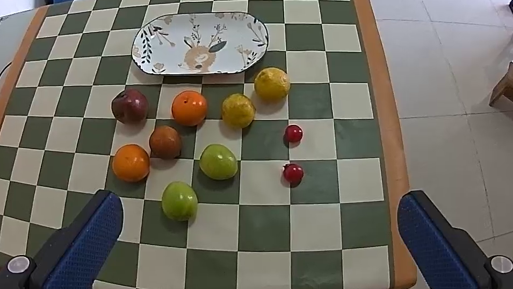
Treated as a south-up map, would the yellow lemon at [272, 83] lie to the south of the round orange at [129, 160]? Yes
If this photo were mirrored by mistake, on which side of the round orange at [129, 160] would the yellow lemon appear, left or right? Left
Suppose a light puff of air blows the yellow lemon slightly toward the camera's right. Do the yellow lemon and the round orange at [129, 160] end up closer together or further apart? Further apart
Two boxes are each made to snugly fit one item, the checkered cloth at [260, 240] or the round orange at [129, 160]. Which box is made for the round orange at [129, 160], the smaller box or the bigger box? The smaller box
